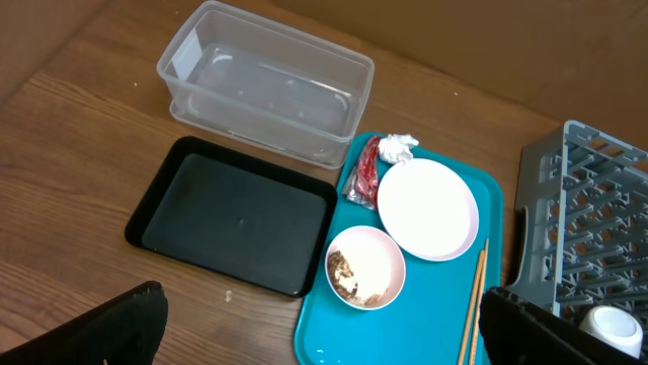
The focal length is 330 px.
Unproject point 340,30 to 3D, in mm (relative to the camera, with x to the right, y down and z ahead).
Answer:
(35, -342, 735)

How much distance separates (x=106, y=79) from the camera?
0.577 m

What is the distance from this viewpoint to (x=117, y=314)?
73 mm

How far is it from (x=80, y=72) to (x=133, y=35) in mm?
119

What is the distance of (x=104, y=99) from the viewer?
0.560m

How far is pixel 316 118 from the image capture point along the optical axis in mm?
621

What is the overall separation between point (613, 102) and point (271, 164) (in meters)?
0.699

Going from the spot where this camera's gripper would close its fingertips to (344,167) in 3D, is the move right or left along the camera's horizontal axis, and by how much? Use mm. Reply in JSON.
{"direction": "right", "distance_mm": 35}

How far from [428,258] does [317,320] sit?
0.659 feet

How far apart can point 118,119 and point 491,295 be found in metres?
0.622

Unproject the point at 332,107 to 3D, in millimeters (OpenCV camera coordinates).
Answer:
(15, -146, 638)

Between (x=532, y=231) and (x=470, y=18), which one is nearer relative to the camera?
(x=532, y=231)

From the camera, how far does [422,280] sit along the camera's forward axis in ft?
1.744

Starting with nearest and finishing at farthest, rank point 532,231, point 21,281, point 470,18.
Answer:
point 21,281
point 532,231
point 470,18

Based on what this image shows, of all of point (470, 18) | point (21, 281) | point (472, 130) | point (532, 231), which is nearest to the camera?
point (21, 281)

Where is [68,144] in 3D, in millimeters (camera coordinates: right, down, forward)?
(-408, -62, 517)

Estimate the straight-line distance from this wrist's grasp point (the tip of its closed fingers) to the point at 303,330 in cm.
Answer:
41.1

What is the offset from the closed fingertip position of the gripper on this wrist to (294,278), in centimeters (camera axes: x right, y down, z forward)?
(-4.6, 10.9, 40.1)

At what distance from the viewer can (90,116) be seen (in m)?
0.544

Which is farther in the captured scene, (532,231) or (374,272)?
(532,231)

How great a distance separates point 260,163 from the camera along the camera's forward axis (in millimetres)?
537

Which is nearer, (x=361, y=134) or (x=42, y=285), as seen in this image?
(x=42, y=285)

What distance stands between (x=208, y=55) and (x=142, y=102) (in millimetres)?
148

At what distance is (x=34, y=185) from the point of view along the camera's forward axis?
483 millimetres

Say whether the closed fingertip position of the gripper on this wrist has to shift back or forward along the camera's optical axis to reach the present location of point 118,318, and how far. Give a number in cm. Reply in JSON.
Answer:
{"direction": "back", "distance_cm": 2.2}

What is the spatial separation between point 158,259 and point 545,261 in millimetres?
583

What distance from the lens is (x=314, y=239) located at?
52.5cm
